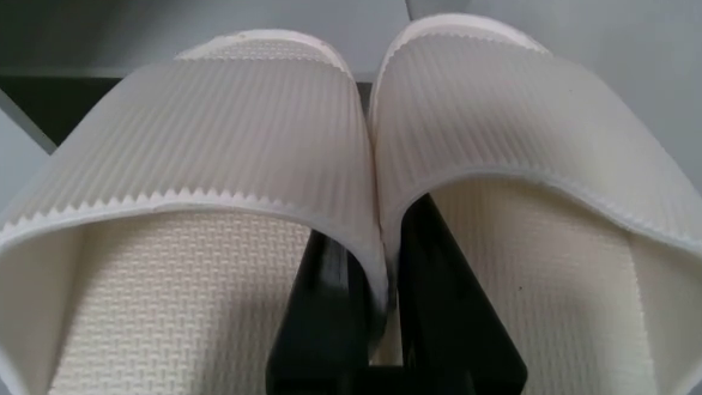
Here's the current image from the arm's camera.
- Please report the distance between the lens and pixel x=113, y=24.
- about 380 millimetres
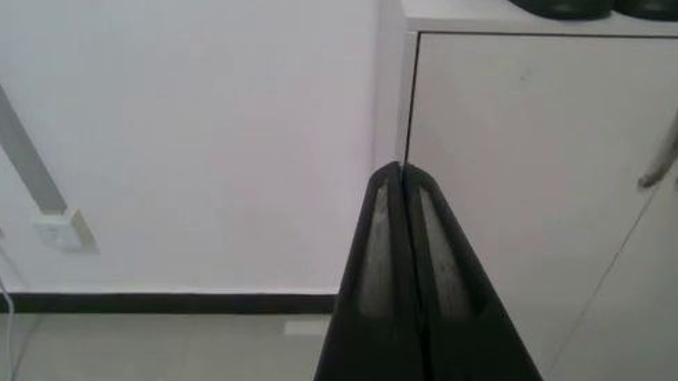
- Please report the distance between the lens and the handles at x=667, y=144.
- about 371 millimetres
